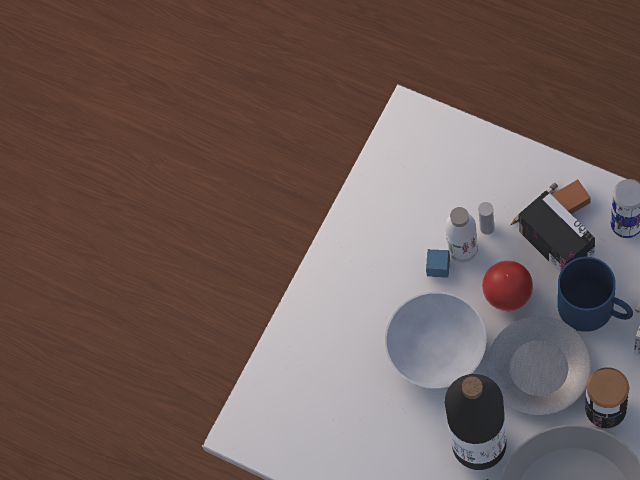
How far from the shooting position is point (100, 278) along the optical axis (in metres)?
4.169

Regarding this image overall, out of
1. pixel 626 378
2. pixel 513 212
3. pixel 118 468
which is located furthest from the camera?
pixel 118 468

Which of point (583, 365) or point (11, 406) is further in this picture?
point (11, 406)

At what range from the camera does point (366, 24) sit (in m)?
4.325

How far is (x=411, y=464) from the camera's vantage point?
313.1 centimetres

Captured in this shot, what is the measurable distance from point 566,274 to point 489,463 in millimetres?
332

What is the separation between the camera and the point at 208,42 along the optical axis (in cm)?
435.2

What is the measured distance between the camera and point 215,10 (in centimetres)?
438.0

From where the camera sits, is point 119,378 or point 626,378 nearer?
point 626,378

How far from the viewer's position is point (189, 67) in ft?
14.218

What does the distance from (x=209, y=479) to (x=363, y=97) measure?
2.983 feet

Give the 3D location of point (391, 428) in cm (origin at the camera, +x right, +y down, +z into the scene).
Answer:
(11.6, 30.6, 315.6)

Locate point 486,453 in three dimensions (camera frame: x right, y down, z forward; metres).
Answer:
(0.260, 0.333, 3.030)

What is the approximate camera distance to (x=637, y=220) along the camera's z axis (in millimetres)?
3165

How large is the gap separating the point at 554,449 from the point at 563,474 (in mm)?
43

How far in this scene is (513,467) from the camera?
3.079 meters

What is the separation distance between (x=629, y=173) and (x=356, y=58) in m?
0.655
